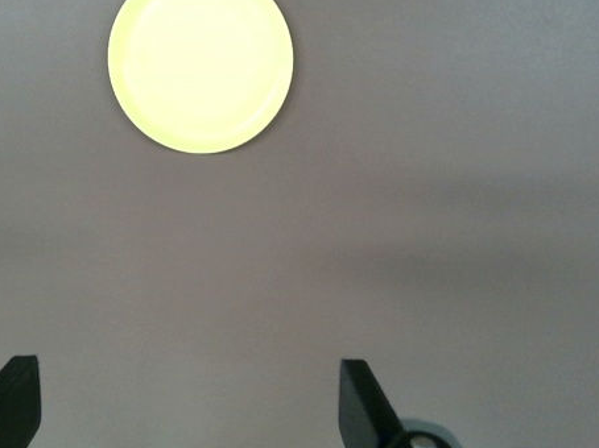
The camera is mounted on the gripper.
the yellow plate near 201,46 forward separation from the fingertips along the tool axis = 37.6 cm
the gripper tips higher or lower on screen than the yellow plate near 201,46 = lower
